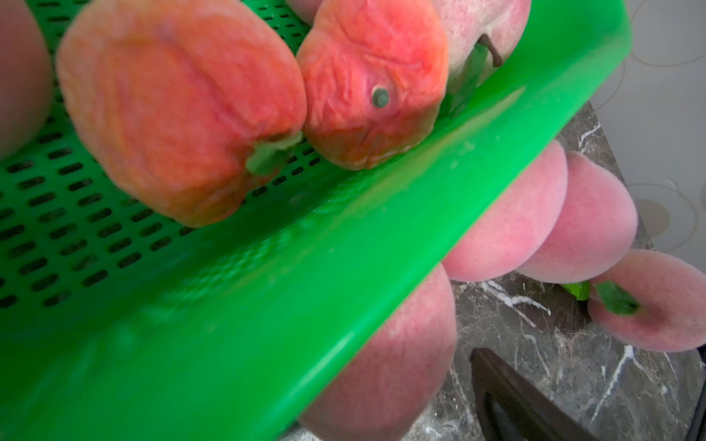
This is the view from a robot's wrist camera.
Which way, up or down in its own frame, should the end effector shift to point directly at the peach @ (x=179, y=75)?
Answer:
up
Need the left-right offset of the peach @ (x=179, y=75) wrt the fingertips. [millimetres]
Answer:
41mm to the left
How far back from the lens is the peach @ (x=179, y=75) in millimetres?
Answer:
60mm
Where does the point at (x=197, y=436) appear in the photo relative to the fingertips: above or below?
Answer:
below
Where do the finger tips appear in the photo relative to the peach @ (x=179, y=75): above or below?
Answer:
below
